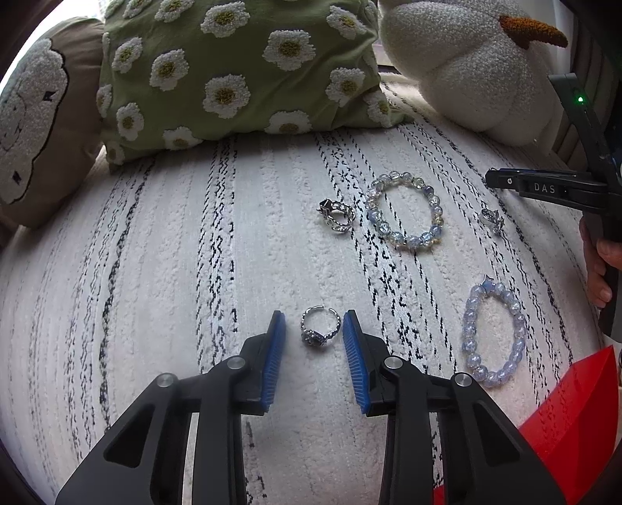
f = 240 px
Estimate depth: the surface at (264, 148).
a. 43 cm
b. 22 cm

b

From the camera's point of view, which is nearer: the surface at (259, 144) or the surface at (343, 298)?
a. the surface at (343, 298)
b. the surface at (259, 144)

a

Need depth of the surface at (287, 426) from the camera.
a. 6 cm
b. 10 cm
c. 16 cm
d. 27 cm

b

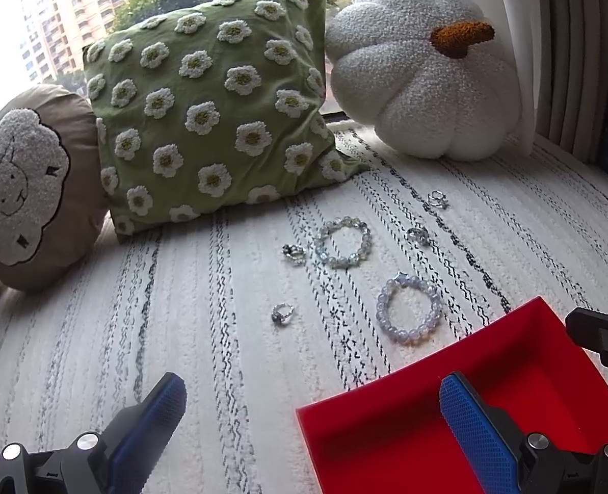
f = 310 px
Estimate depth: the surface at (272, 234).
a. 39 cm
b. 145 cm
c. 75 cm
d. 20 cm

a

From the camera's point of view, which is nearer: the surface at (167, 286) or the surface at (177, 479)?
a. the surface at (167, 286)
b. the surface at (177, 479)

b

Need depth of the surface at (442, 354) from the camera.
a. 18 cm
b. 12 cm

a

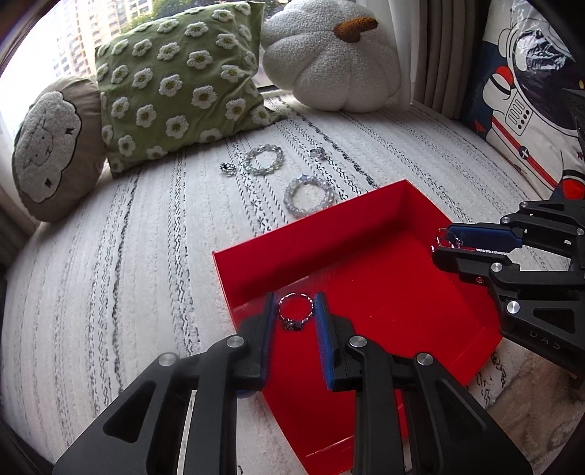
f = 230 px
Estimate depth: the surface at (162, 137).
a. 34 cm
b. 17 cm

a

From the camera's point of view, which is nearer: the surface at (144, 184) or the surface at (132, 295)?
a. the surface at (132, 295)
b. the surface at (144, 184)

a

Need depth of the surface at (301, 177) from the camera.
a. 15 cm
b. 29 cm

b

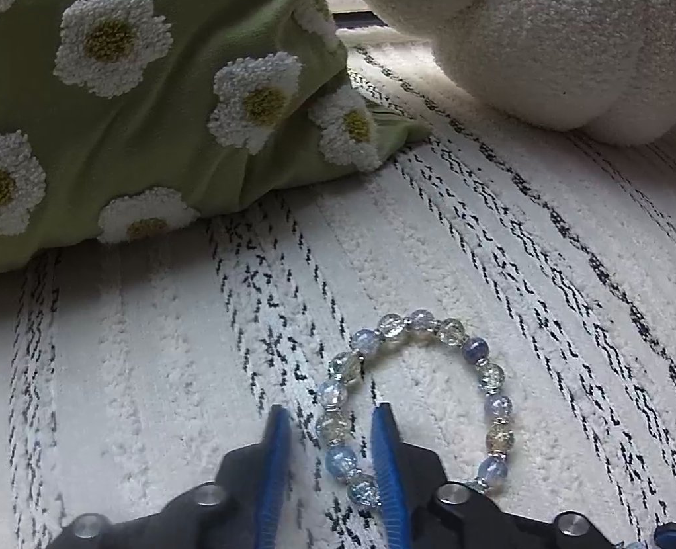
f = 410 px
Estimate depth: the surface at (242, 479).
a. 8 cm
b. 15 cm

a

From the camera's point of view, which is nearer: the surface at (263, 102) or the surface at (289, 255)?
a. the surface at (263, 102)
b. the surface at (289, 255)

a

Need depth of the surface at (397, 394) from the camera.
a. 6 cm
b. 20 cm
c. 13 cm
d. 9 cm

c

